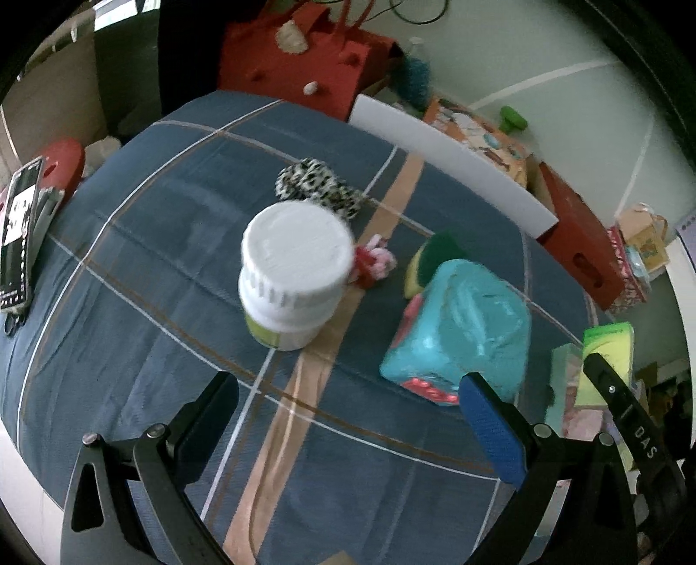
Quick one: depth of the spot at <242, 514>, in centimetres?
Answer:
13.1
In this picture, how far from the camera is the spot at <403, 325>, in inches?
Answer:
7.8
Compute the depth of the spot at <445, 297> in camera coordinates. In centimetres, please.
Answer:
14.7
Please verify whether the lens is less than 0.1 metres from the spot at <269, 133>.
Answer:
No
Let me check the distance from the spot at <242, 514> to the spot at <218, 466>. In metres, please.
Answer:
0.041
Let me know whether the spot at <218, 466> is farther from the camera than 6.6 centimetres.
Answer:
Yes
